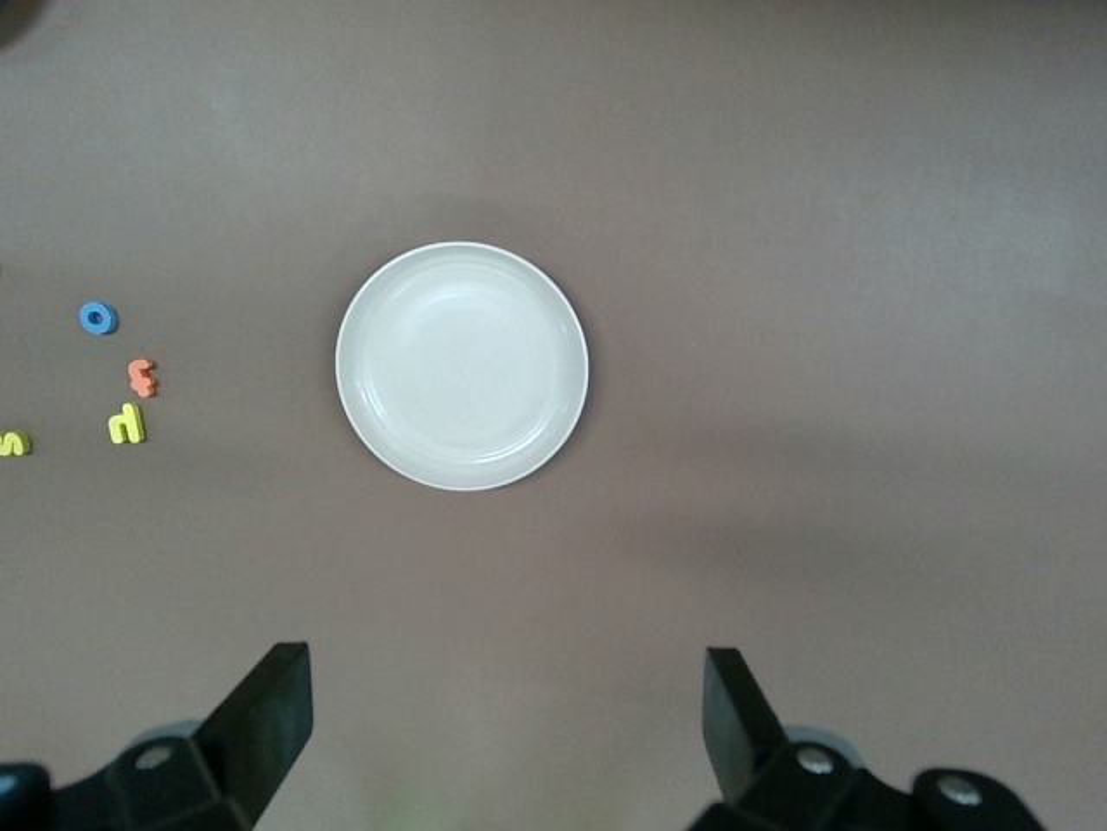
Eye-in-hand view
beige plate in frame:
yes
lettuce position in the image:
lettuce not visible
